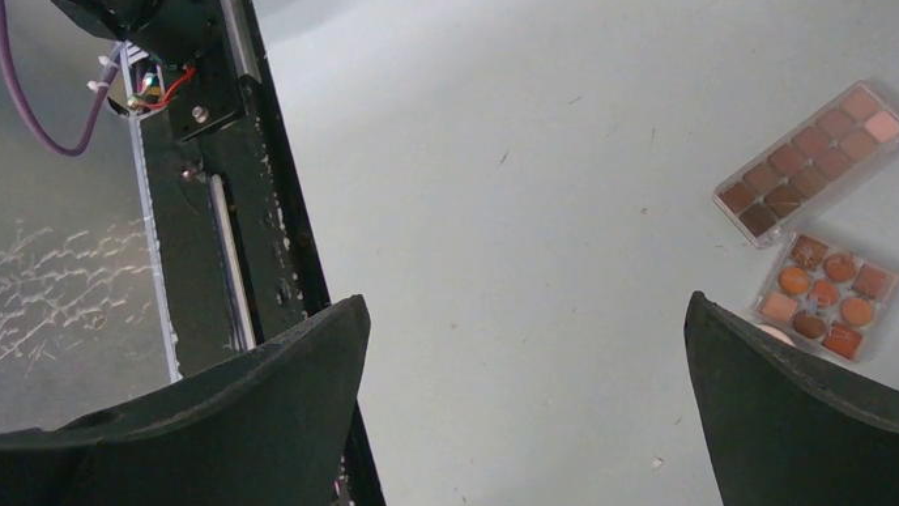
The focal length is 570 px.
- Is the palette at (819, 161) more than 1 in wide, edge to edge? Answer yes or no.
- Yes.
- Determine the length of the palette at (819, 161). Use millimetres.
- 134 mm.
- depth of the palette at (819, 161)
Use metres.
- 0.382 m.
